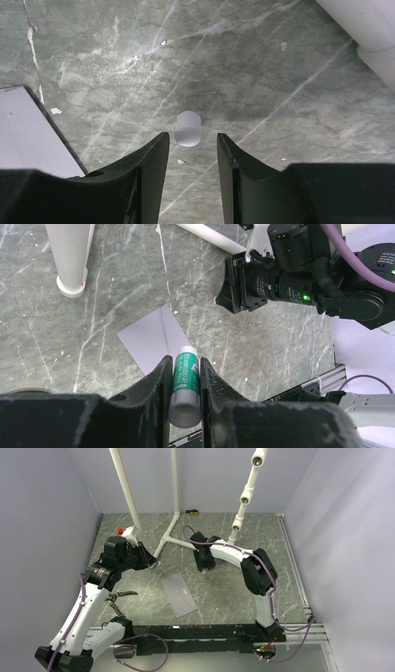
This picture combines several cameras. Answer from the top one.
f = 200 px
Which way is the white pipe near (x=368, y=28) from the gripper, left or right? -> Right.
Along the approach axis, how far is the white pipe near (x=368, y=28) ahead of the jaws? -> 2.0 cm.
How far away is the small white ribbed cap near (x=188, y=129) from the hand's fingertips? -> 0.8 cm.
